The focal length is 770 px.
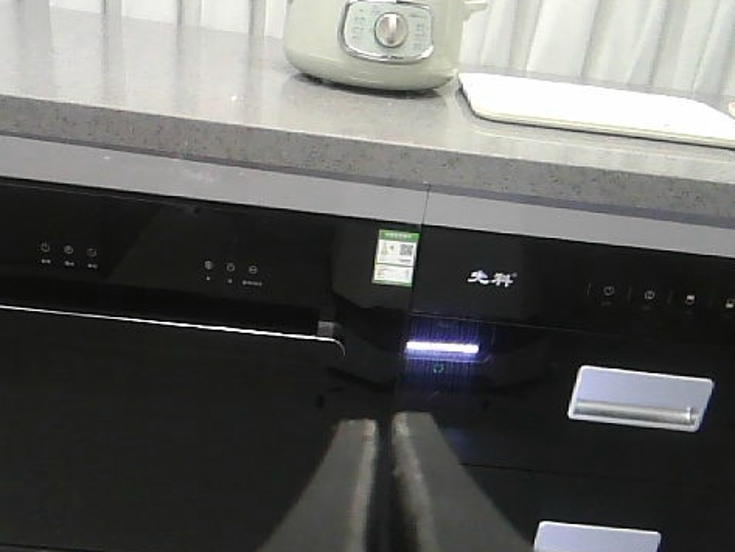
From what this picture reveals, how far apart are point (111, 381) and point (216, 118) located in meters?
0.338

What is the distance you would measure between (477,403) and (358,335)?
17.3 cm

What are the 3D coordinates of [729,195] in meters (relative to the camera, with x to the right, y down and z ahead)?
(0.380, -0.085, 0.808)

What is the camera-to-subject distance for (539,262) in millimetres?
857

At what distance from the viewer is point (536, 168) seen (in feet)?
2.619

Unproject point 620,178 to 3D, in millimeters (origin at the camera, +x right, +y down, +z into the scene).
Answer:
(264, -102, 801)

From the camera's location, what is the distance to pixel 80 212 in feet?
2.719

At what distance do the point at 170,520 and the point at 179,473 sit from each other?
0.076 m

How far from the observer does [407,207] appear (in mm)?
830

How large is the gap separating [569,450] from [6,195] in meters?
0.714

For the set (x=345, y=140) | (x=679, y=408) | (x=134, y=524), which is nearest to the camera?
(x=345, y=140)

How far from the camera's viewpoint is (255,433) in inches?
37.09

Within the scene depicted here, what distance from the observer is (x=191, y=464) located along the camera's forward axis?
3.144 feet

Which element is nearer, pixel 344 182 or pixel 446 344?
pixel 344 182

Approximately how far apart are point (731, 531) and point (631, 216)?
0.479 m

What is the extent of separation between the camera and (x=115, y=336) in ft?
2.873

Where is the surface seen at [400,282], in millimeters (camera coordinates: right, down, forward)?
(37, 7, 867)

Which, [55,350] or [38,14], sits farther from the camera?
[38,14]

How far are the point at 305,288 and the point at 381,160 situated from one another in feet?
0.571

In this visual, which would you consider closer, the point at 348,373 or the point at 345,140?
the point at 345,140

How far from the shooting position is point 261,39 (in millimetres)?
1305

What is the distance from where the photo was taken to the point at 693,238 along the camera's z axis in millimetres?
842

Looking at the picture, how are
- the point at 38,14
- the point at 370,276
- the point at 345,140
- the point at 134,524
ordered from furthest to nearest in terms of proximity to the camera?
1. the point at 38,14
2. the point at 134,524
3. the point at 370,276
4. the point at 345,140
